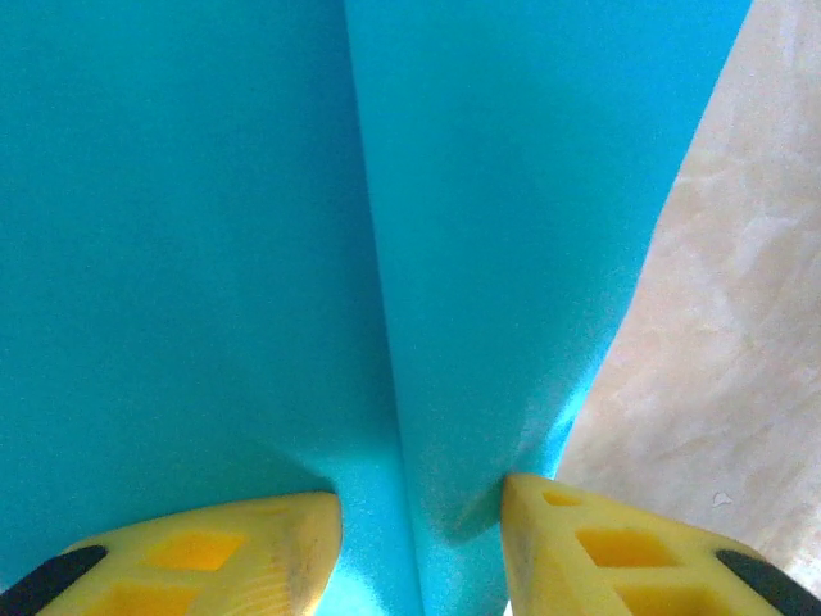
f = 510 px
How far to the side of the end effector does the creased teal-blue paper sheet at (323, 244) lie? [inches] Left by 0.4 inches
